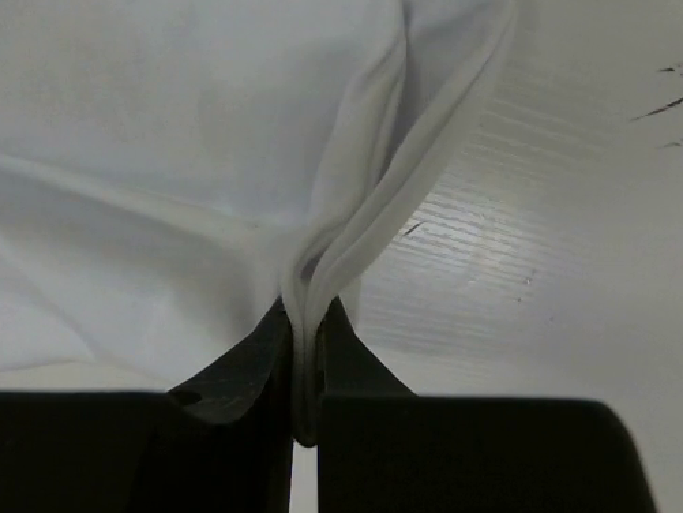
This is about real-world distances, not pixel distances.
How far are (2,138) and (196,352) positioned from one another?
0.094m

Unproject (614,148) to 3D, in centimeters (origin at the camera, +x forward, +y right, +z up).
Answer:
(15.8, 8.1, 3.2)

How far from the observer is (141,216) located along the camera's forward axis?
165mm

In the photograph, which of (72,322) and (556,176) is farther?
(72,322)

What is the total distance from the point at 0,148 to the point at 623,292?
0.207m

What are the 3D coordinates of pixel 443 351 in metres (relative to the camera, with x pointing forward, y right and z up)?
(0.203, 0.038, -0.035)

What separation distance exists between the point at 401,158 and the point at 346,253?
0.032 meters

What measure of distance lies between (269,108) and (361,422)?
127mm

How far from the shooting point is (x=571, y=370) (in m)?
0.212

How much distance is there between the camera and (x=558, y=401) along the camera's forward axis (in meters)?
0.035

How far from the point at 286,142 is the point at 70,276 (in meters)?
0.086

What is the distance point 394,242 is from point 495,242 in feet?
0.109

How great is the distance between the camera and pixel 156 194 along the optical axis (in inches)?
6.34

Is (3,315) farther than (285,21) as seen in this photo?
Yes

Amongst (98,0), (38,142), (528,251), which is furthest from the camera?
(528,251)

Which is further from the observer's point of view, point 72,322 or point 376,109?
point 72,322

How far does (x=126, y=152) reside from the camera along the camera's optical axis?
0.152 m

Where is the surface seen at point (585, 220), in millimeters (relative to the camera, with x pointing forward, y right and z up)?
(172, 79, 12)

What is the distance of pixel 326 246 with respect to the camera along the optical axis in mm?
159

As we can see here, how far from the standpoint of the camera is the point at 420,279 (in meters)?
0.183

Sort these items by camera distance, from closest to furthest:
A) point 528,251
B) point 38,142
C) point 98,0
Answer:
point 98,0 < point 38,142 < point 528,251

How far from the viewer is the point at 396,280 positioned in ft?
0.600

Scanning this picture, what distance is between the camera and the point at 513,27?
0.449 ft
